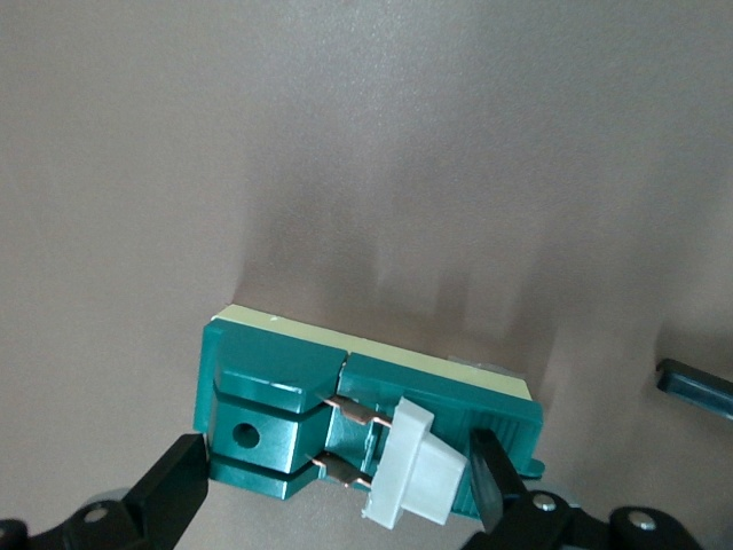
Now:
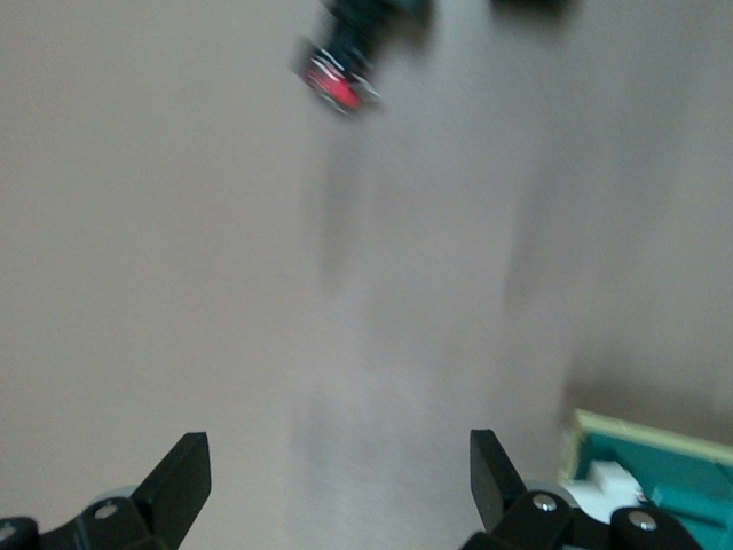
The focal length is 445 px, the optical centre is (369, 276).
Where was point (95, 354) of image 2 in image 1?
out of view
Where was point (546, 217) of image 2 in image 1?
[173, 56]
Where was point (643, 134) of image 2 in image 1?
out of view
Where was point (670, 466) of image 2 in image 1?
[272, 354]
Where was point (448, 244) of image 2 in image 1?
[69, 93]
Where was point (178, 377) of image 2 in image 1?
out of view
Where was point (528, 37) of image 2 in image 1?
out of view
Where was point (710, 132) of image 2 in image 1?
out of view
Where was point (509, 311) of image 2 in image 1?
[145, 179]
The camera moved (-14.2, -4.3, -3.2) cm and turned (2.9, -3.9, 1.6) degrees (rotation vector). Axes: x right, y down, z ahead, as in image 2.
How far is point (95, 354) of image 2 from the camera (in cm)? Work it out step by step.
In image 1: out of view, so can't triangulate
Depth by eye ≈ 26.4 cm
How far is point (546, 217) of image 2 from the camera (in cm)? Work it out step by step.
In image 1: (173, 56)
Lens distortion: small
Without the rotation = (173, 56) rotated by (-2.9, 3.9, -1.6) degrees = (207, 94)
Parallax in x = 207 - 546 = -339 px
Pixels from centre = 207 - 369 = -162 px
Depth = (focal length · move right - pixels from centre · move ahead) / parallax = (445 · (-14.2) - (-162) · (-3.2)) / (-339) = (-6319 - 518.4) / (-339) = -6837.4 / (-339) = 20.2 cm
